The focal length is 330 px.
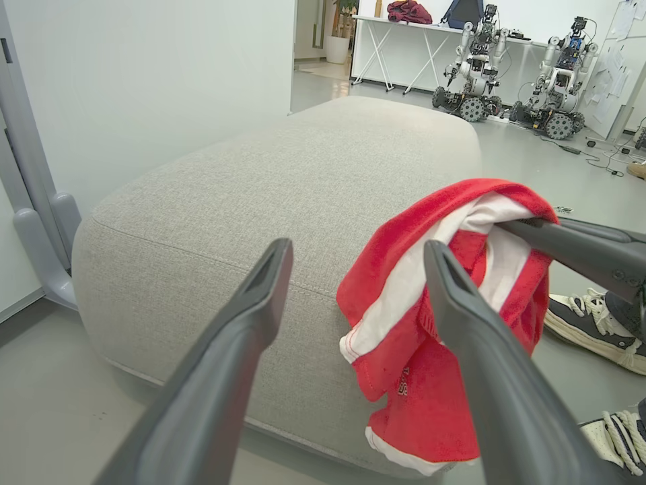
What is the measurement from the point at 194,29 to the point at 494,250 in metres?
0.915

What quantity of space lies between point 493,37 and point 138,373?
12.476 ft

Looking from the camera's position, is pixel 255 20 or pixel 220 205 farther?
pixel 255 20

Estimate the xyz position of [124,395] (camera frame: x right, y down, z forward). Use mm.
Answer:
(-326, 251, 565)

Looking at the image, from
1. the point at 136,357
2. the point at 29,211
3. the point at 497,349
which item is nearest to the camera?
the point at 497,349

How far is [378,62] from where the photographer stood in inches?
155.74

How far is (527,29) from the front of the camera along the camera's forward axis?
3.110 m

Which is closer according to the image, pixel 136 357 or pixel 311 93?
pixel 136 357

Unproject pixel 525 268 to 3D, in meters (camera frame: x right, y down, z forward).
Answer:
(0.111, 0.014, 0.172)

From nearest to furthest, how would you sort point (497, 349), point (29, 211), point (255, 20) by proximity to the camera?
point (497, 349) → point (29, 211) → point (255, 20)

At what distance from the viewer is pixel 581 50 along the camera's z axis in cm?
252.1

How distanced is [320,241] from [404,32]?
4186mm

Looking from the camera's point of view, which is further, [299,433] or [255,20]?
[255,20]

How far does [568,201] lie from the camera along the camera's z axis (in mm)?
1595

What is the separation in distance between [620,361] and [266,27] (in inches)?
52.90

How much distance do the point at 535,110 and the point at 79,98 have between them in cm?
353.4

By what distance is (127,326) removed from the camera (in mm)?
417

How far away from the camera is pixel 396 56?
381.6 centimetres

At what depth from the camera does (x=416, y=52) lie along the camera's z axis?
3.683 m

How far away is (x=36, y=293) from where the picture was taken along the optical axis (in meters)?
0.639

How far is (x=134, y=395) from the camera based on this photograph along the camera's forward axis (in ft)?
1.857

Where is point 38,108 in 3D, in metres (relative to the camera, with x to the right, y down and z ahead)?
(-0.471, -0.221, 0.553)

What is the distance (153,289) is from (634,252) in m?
0.413
